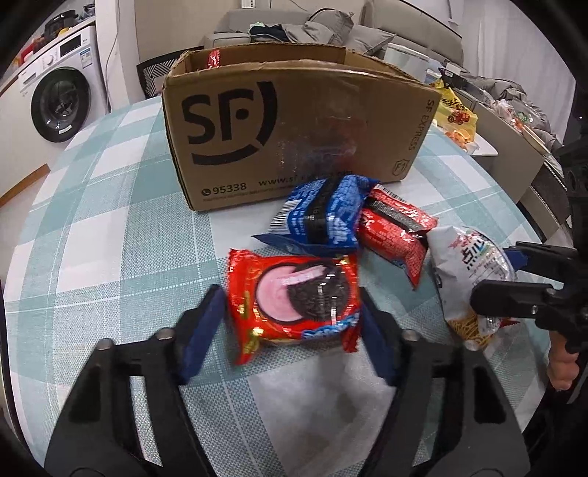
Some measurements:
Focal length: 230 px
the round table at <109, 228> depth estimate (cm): 15.4
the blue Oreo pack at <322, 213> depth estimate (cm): 12.5
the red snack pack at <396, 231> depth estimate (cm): 13.9
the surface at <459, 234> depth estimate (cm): 11.5
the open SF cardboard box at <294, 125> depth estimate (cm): 13.2
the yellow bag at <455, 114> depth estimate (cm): 53.9
